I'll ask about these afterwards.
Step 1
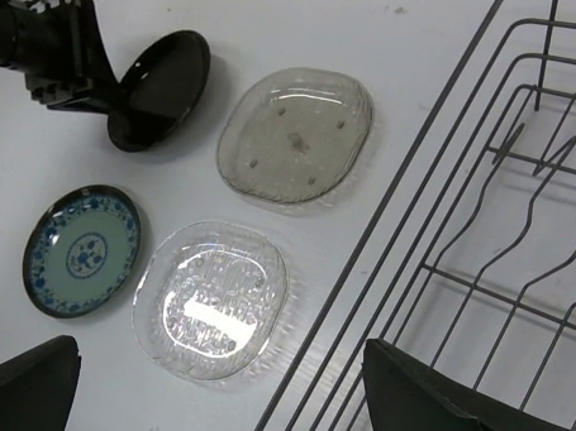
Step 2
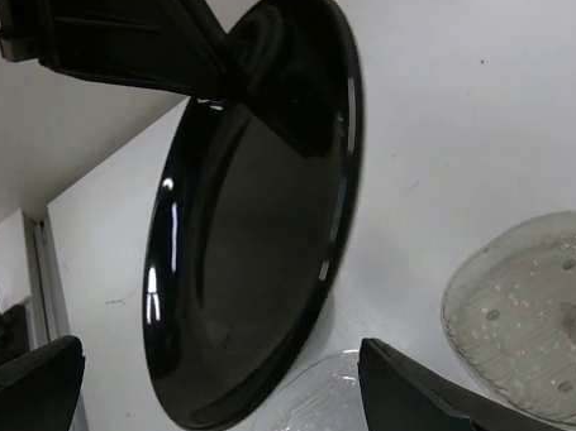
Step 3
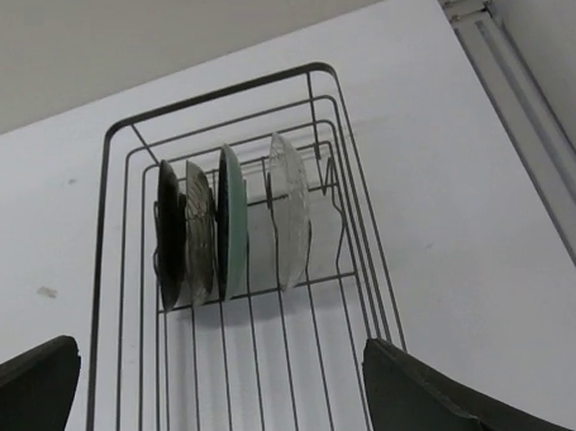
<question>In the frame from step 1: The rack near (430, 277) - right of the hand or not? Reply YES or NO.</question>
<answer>YES</answer>
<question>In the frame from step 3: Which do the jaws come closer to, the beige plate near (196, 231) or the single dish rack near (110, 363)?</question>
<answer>beige plate</answer>
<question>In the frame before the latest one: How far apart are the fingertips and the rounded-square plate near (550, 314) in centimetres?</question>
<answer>28.7</answer>
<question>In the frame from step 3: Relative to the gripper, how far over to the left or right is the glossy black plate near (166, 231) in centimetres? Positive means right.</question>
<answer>-5.7</answer>
